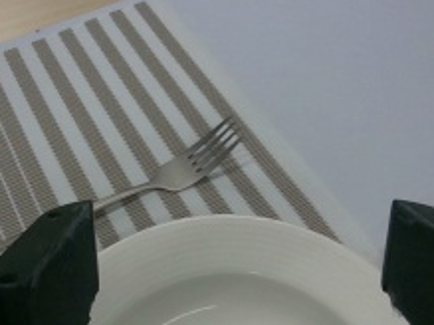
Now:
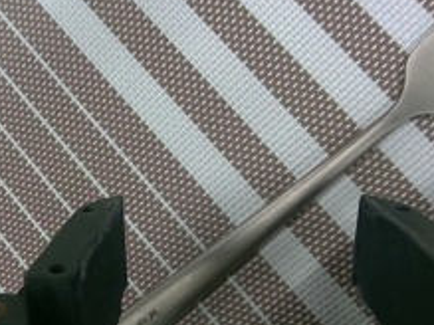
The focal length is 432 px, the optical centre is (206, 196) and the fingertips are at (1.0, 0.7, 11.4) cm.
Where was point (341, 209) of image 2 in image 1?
[117, 222]
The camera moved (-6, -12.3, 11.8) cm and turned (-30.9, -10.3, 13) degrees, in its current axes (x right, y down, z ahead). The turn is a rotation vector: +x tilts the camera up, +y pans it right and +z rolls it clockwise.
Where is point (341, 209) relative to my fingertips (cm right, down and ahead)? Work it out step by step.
Same point in image 1: (117, 222)
Lens distortion: small
Corrected for the turn = (117, 222) rotated by (30.9, 10.3, -13) degrees = (172, -11)
Shift in y = -11 − 209 = -220 px
Pixels from centre = -11 − 196 = -207 px
Depth = (focal length × move down − pixels from centre × move ahead) ÷ shift = (432 × (-12.3) − (-207) × 11.8) ÷ (-220) = (-5313.6 − (-2442.6)) ÷ (-220) = -2871 ÷ (-220) = 13.1 cm
Right of the camera = (x − centre x) × depth ÷ focal length = (341 − 206) × 13.1 ÷ 432 = 4.1 cm
Down from the camera = (y − centre y) × depth ÷ focal length = (209 − 196) × 13.1 ÷ 432 = 0.4 cm
Offset = (right, down, depth) − fingertips = (4.1, 0.4, 13.1) − (1.0, 0.7, 11.4) = (3.1, -0.3, 1.7) cm
Between the fingers? no
